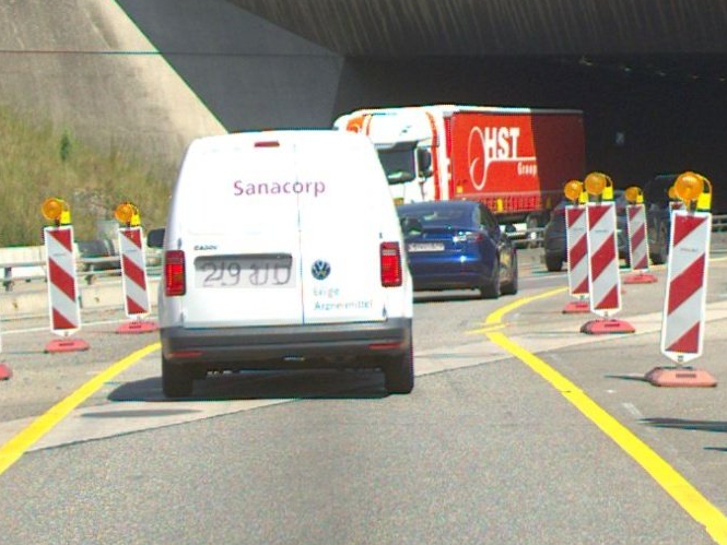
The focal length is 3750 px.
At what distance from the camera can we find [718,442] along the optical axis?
21991 mm

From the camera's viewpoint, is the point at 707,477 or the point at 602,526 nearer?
the point at 602,526

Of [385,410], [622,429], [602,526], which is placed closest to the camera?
[602,526]

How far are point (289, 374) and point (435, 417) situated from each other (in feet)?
5.52

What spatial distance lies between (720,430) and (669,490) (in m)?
4.41

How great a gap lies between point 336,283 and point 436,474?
17.2 ft

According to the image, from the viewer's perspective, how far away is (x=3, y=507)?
17374mm

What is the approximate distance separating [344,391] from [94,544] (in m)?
10.7

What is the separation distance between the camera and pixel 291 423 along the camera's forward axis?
76.5 feet

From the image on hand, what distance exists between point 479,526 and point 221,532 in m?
1.18

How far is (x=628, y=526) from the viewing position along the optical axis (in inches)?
658

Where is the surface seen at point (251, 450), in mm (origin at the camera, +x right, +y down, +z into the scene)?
(-625, 992, 21060)

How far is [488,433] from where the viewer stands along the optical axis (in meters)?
22.5

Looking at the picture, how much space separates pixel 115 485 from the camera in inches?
743

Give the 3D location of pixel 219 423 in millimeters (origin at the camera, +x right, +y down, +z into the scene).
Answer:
(-895, 928, 23200)

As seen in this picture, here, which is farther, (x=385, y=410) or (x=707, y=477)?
(x=385, y=410)

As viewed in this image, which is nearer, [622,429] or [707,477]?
[707,477]

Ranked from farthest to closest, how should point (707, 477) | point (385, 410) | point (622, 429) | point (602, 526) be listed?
point (385, 410), point (622, 429), point (707, 477), point (602, 526)

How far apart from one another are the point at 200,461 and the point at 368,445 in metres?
1.47

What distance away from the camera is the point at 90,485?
18.8 meters

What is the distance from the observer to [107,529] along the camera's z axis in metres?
16.4

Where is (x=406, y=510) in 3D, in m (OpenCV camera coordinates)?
(0.20, 1.11, 17.59)

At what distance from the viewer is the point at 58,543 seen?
52.1 ft
